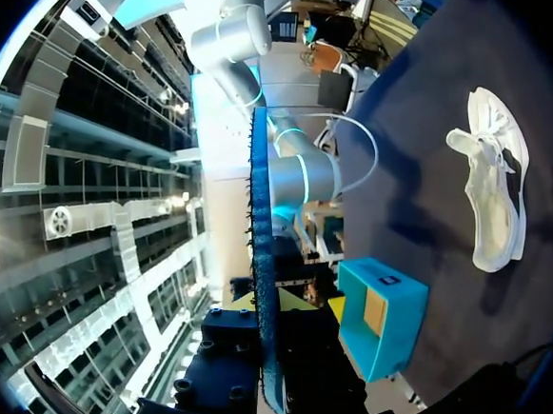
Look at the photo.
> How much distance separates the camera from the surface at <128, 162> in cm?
Approximately 406 cm.
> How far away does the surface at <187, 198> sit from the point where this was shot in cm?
Approximately 653 cm.
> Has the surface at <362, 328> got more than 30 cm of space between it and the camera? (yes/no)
Yes.
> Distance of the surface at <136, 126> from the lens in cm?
Approximately 414 cm.
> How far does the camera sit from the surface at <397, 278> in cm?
Approximately 48 cm.
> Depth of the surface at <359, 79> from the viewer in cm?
Approximately 122 cm.
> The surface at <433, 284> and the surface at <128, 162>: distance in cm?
Approximately 576 cm.
